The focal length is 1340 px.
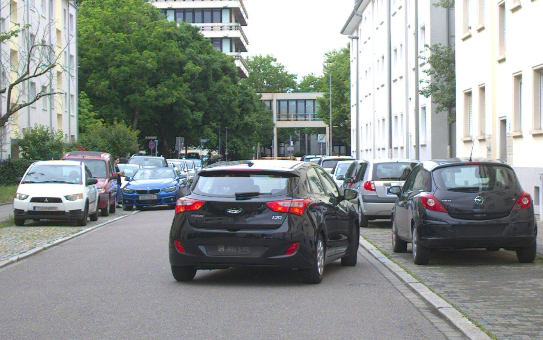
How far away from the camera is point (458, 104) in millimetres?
46059

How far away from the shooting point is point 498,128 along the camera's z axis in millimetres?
36814

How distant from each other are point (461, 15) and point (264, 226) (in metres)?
35.4

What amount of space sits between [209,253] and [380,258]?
5245 mm

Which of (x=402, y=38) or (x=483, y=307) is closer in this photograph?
(x=483, y=307)

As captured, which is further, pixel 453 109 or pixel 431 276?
pixel 453 109

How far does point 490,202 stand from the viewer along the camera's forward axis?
18.1m

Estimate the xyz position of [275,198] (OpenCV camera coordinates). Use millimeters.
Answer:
(38, 317, 15174)

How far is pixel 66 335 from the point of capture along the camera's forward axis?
11.5 metres

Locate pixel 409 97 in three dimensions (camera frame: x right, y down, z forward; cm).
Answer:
(631, -329, 6124)

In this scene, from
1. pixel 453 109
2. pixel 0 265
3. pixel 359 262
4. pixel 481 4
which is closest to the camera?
pixel 359 262

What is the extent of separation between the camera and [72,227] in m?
29.2

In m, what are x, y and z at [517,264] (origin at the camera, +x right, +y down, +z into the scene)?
(3.37, 1.28, 18.31)

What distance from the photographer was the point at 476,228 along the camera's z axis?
17.9 metres

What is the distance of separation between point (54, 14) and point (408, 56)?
25974 mm

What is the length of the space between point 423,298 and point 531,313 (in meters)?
1.73

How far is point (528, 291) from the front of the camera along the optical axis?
14.8 m

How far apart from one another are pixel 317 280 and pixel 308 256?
1.73 feet

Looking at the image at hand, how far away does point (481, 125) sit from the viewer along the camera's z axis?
41.1 metres

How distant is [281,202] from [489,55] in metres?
24.1

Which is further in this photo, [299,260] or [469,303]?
[299,260]

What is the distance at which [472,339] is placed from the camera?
1116cm

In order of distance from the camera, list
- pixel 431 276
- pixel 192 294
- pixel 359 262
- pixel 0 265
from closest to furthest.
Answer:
pixel 192 294 < pixel 431 276 < pixel 359 262 < pixel 0 265
